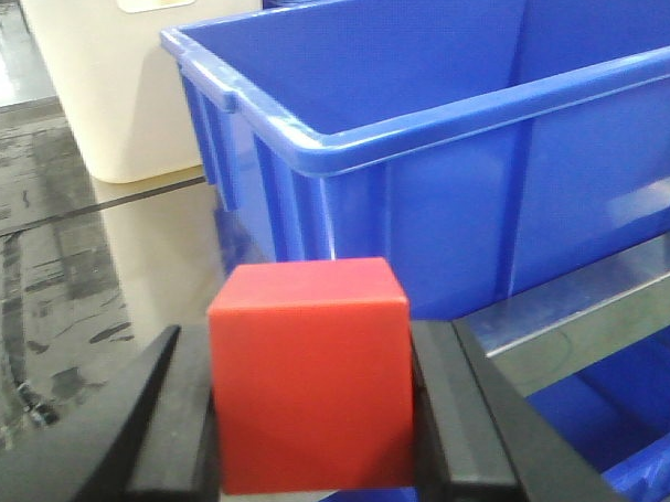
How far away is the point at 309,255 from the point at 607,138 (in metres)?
0.207

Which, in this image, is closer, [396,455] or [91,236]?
[396,455]

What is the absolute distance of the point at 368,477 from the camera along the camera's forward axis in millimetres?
103

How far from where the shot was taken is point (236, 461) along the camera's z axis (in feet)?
0.324

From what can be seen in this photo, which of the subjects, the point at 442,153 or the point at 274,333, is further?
the point at 442,153

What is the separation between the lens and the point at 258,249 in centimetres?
48.4

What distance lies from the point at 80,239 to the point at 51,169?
0.635ft

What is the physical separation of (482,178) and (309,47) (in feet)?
1.032

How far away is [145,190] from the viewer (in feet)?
1.938

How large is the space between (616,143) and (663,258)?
0.352ft

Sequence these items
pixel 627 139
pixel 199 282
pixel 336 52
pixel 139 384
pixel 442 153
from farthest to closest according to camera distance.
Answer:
pixel 336 52, pixel 199 282, pixel 627 139, pixel 442 153, pixel 139 384

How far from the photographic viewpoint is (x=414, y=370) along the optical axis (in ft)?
0.316

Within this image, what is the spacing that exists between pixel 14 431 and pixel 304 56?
0.423 m

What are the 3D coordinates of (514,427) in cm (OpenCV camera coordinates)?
(2.6, 2.5, 8.1)

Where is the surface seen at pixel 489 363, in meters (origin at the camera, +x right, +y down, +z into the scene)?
(0.027, 0.020, 0.099)

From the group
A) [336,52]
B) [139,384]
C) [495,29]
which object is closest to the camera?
[139,384]

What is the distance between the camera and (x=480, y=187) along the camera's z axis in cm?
32.9

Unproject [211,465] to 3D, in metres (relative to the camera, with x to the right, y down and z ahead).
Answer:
(-0.019, 0.033, 0.085)

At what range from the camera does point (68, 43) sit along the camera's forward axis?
50.7 cm

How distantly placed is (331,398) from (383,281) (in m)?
0.023

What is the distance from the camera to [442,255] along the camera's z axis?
0.343 m

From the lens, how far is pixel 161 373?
94 mm

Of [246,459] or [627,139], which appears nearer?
[246,459]
